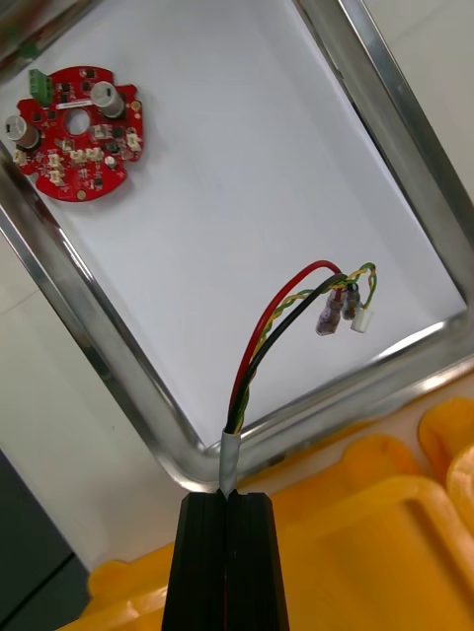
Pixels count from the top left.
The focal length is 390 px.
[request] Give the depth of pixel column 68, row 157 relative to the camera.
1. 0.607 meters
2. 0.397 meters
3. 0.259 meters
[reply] 3
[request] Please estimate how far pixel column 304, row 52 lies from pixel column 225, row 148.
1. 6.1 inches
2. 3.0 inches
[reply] 2
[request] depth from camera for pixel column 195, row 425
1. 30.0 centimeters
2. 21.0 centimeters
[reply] 1
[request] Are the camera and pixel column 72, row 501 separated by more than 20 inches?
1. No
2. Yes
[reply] 1
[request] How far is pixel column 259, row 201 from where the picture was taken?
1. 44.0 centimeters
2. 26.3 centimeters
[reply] 2
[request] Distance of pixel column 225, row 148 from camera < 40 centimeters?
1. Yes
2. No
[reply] 1
